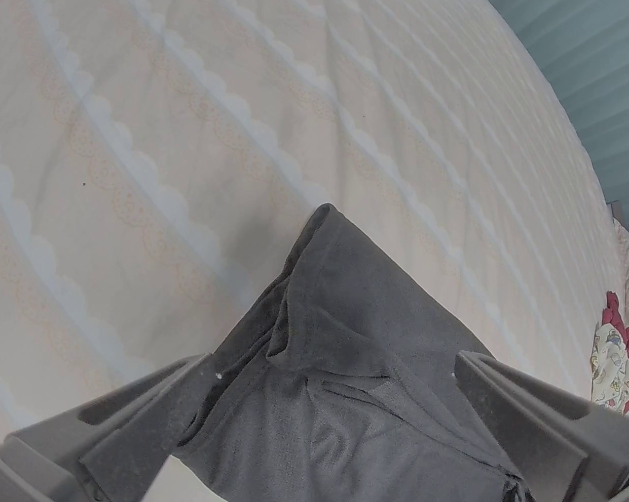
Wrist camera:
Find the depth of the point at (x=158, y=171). 14.1 centimeters
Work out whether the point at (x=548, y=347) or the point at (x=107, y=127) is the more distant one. the point at (x=548, y=347)
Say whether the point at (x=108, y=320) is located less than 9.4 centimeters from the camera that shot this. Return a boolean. false
